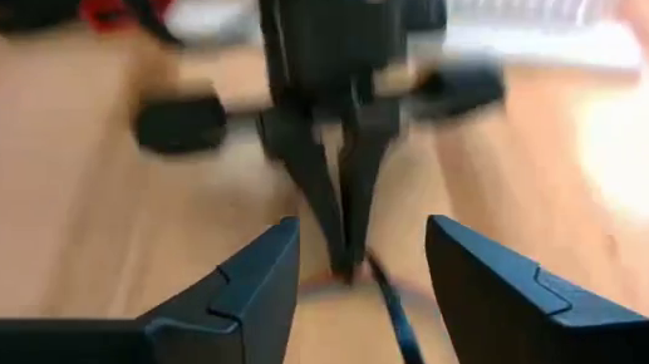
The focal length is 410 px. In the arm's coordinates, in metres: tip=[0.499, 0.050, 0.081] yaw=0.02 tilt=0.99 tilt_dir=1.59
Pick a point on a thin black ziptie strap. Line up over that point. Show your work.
Thin black ziptie strap: at (403, 330)
Spot straight below the gripper: (357, 345)
Gap right in the picture ≈ 0.025 m
Gap up in the picture ≈ 0.007 m
Picture right, in the arm's axes = (cos(yaw), sin(yaw)) = (cos(0.02), sin(0.02)) = (1.000, 0.020)
Picture up, in the arm's axes = (-sin(yaw), cos(yaw)) = (-0.020, 1.000)
Move = gap right × picture right + gap up × picture up = 0.025 × (1.000, 0.020) + 0.007 × (-0.020, 1.000) = (0.025, 0.007) m
Target = tip + move = (0.499, 0.050) + (0.025, 0.007) = (0.524, 0.057) m
Length of the move = √(0.025² + 0.007²) = 0.026 m
Lined up before the move (within 0.02 m)? 0.026 ≥ 0.02, so no
